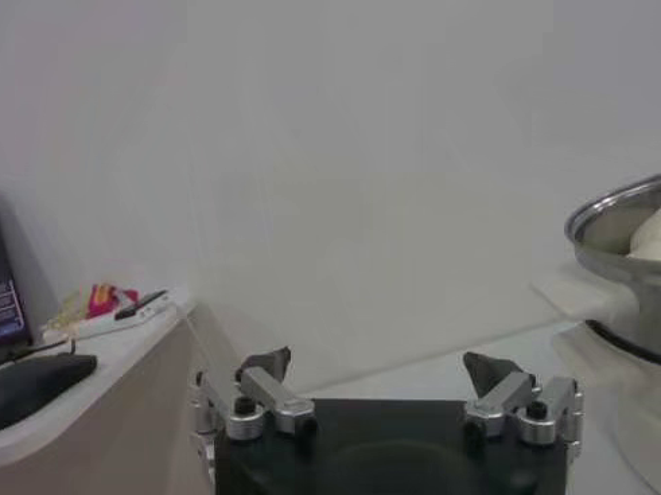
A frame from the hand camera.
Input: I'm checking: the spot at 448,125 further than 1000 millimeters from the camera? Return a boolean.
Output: False
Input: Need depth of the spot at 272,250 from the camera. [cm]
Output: Approximately 66.0 centimeters.
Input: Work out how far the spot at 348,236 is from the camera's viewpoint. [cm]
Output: 64.4 centimeters or so.
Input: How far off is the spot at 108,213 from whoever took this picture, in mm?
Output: I'd estimate 673 millimeters.
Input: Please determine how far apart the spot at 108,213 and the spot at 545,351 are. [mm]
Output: That's roughly 654 millimeters.
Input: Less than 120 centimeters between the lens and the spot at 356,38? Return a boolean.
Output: True
